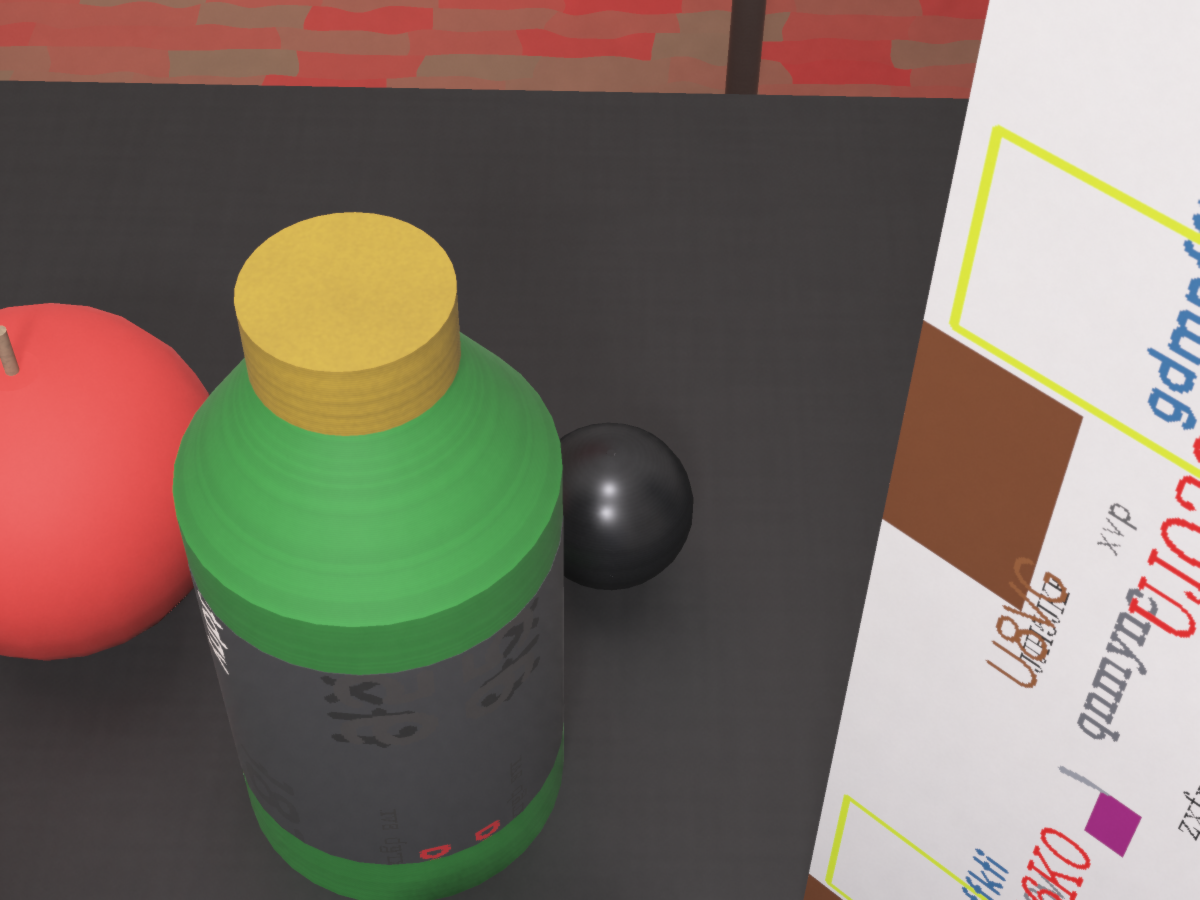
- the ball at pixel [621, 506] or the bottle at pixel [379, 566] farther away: The ball
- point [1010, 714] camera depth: 24.9 cm
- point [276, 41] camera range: 173.7 cm
